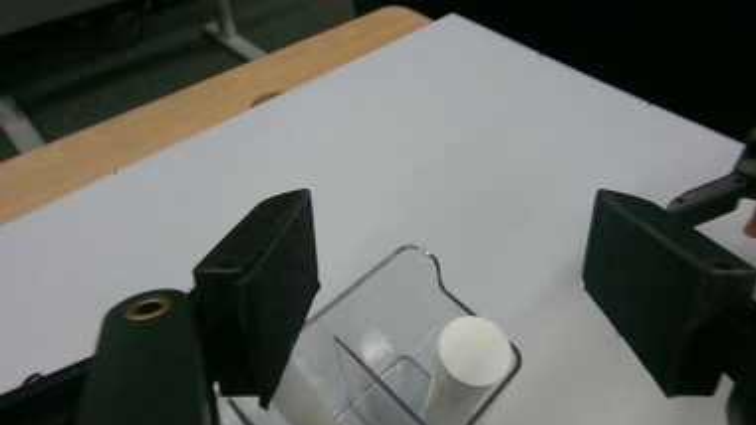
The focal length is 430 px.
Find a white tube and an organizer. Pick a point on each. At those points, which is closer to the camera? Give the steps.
White tube: at (475, 358), depth ≈ 15.5 cm
Organizer: at (360, 334), depth ≈ 18.1 cm
Depths: 15.5 < 18.1
Closer: white tube
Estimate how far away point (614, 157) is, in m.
0.364
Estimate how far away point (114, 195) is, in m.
0.311
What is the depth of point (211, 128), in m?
0.363
